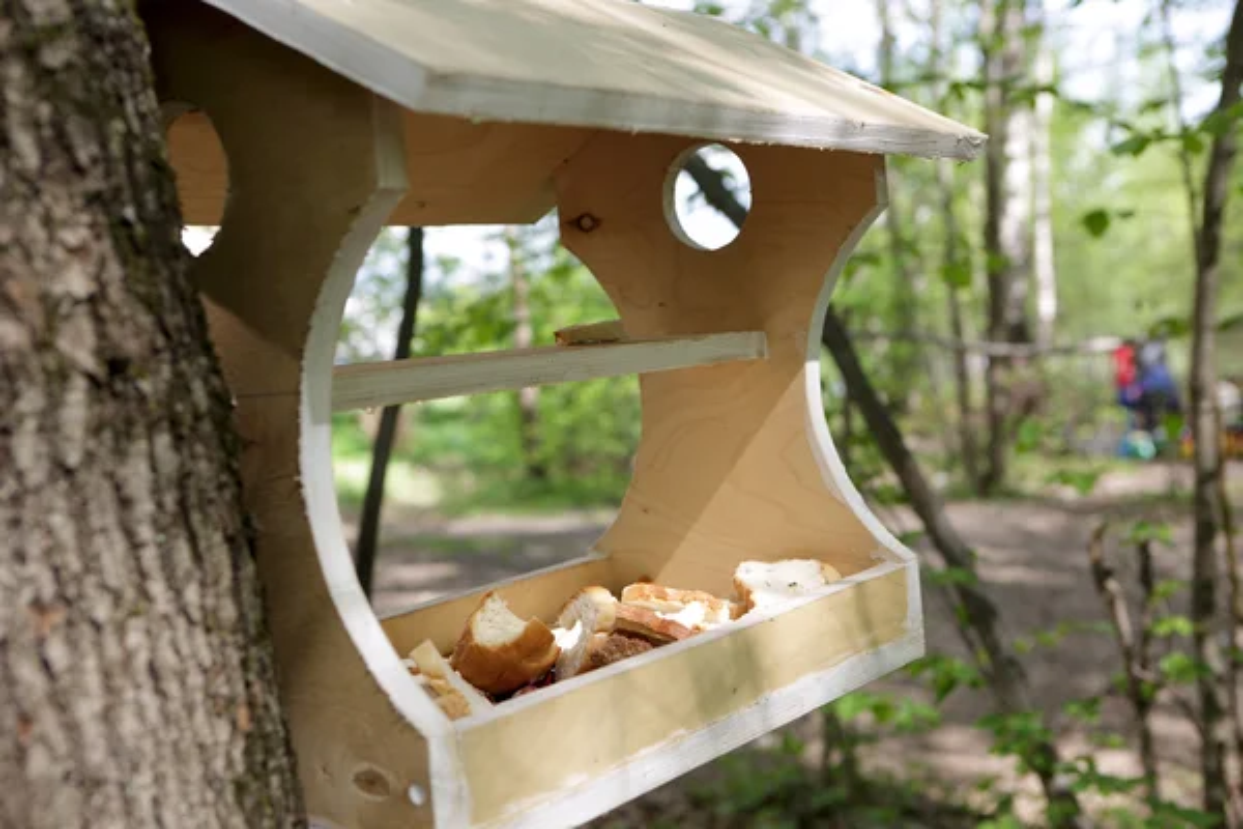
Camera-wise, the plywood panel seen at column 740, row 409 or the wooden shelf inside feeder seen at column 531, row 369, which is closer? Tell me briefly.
Looks like the wooden shelf inside feeder.
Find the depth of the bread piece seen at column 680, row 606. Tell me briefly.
About 1045 mm.
